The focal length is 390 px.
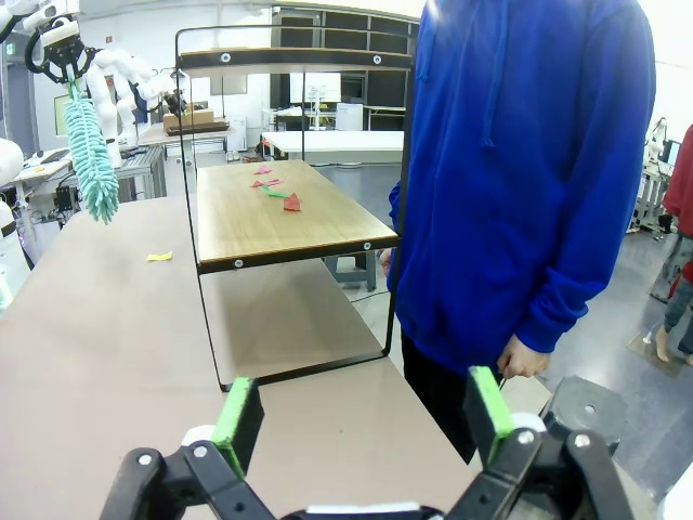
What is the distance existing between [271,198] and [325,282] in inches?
7.61

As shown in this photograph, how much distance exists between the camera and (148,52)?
4924 mm

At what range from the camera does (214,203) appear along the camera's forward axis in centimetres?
48.8

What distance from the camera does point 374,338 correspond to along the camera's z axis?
51.7cm

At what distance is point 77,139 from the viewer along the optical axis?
559mm

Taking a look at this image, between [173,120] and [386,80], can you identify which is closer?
[173,120]

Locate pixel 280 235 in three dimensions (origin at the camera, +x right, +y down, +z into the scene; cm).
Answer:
(-6.7, -3.3, 39.2)

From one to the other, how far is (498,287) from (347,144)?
1636mm

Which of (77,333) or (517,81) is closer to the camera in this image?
(517,81)

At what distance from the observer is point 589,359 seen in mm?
1734

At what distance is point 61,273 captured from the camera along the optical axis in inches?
24.58

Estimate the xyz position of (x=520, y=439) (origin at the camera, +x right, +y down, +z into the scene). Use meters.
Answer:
(0.046, 0.045, 0.089)

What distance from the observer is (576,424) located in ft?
2.883

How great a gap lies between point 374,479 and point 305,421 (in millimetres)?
97

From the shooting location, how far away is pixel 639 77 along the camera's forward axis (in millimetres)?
274

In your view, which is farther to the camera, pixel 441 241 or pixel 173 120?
pixel 173 120

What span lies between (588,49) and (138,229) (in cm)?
90.9
